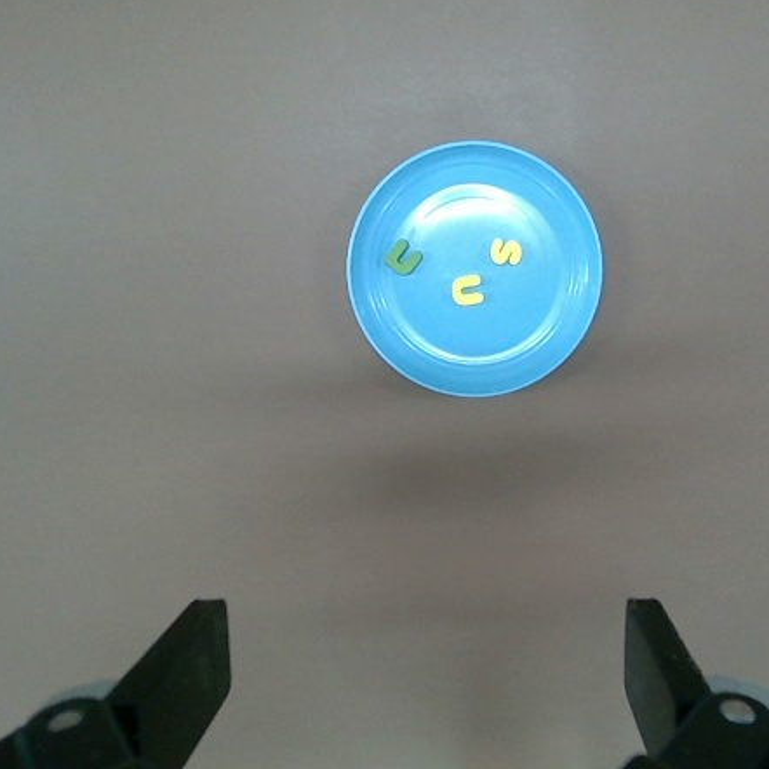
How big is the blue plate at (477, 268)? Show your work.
Actual size ≈ 19.9 cm
Opposite edges: (474, 141), (474, 397)
Apparent size = 397 − 141 = 256 px
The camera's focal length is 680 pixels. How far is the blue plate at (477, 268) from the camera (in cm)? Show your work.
Distance = focal length × actual size ÷ apparent size = 680 × 19.9 ÷ 256 = 52.9 cm
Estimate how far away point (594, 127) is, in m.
0.53
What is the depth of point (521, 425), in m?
0.57
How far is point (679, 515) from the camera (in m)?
0.59
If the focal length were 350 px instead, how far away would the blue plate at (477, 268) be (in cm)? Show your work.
Distance = focal length × actual size ÷ apparent size = 350 × 19.9 ÷ 256 = 27.2 cm
